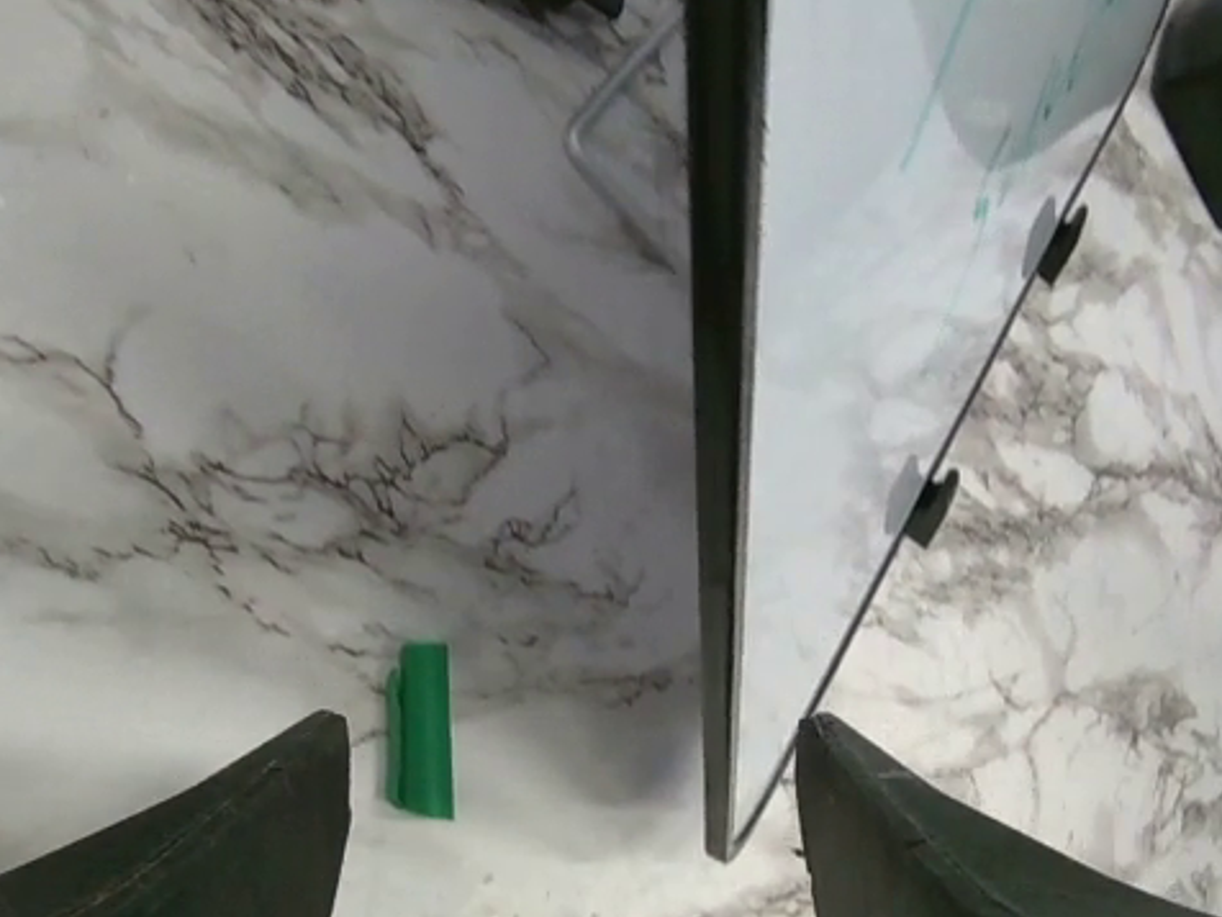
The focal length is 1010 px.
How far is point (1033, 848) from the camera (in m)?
0.09
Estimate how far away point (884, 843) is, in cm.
9.8
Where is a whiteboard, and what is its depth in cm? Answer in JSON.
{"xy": [922, 119], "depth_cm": 13.6}
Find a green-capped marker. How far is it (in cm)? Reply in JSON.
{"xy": [419, 684], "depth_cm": 23.6}
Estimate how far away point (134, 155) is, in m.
0.21
